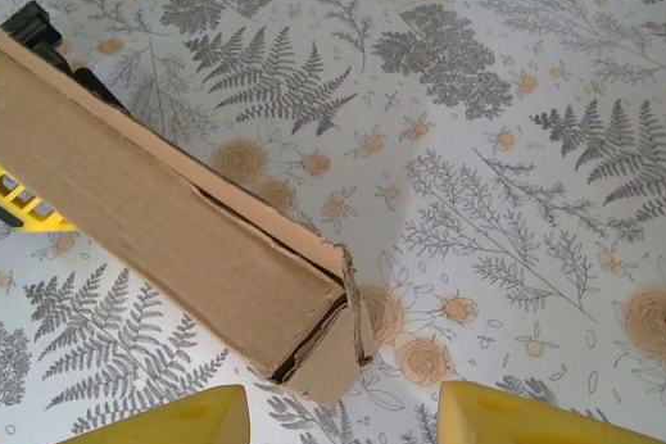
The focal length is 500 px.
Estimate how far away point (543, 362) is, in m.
0.286
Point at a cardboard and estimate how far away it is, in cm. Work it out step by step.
Location: (272, 288)
Endpoints: (100, 243), (165, 141)
Size in pixels = √((165 - 100)² + (243 - 141)²) = 121 px
Physical size ≈ 4.4 cm
Distance from the camera = focal length × physical size / size in pixels = 500 × 4.4 / 121 = 18.2 cm
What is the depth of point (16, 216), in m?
0.265
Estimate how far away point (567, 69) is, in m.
0.389
